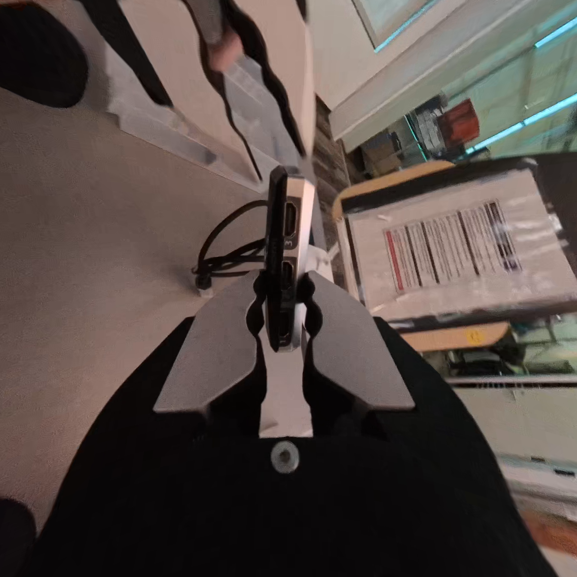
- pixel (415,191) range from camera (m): 0.45
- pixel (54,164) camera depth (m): 0.27
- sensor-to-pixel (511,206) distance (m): 0.39
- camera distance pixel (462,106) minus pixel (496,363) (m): -1.21
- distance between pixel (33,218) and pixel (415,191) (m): 0.55
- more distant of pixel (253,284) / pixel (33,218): pixel (33,218)
